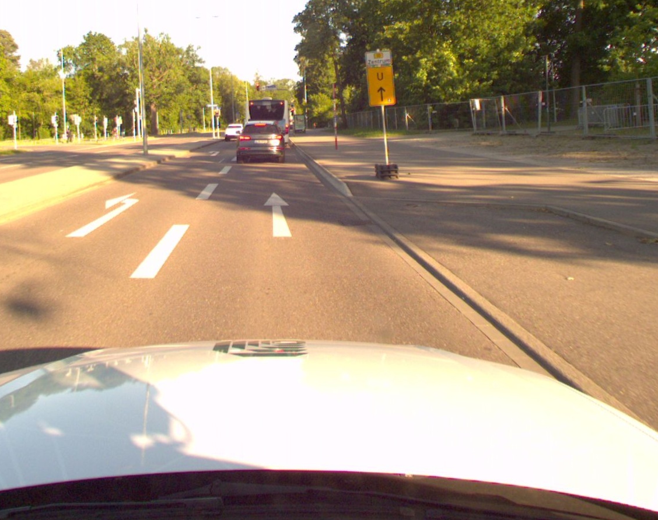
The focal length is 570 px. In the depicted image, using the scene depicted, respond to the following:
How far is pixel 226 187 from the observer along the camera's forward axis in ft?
44.0

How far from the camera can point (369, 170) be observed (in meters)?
15.4

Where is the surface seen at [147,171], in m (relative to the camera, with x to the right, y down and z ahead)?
(-5.86, -2.72, 17.54)

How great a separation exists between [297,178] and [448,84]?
27886mm

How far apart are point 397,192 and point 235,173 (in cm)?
716

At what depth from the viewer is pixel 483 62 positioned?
4108 centimetres

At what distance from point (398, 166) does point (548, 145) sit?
7024mm

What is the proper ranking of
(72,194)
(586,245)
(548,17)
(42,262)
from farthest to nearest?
(548,17)
(72,194)
(586,245)
(42,262)

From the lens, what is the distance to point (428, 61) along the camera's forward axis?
40537mm

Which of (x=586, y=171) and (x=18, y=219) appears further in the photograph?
(x=586, y=171)

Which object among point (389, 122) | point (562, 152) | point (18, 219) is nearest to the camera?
point (18, 219)

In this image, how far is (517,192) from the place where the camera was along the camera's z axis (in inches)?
404

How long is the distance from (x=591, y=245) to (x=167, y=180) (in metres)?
11.1

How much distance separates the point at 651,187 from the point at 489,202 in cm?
257

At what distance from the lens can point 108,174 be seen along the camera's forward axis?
595 inches

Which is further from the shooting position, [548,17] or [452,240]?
[548,17]

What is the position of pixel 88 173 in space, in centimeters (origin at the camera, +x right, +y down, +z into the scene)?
(-686, -232, 1529)

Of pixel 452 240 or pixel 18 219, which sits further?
pixel 18 219

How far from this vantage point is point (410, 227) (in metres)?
8.38

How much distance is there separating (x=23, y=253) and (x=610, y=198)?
27.0ft

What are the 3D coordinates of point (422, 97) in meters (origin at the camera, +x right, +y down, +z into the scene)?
(6.87, -11.88, 41.86)

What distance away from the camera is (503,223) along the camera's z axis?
8198 mm

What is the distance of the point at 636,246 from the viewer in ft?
21.3
